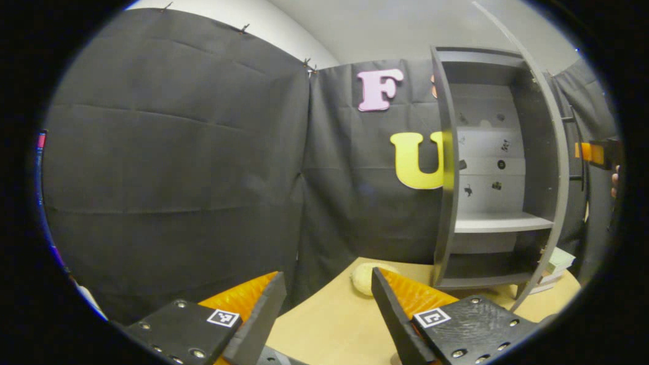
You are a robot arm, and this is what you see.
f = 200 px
From this vantage point, how far off is pixel (291,83) in centimeters? -> 108.9
Measured from the camera, is the grey cabinet at (491,172) farther than pixel (347,215)? -> No.
Estimate, in the real 3D scene, the distance from the grey cabinet at (491,172) to pixel (163,195). In centimeters, please. -> 126.1
What's the z-distance of pixel (163,195) from the camera in centimeters? -> 50.3
Is pixel (304,112) nearer the camera than pixel (177,150) is? -> No.
Tell me how far it is between pixel (304,112) and pixel (347,215). In centimeters, please. -> 78.5
Please verify whether the lens is less than 100 centimetres from pixel (392,34). -> No.
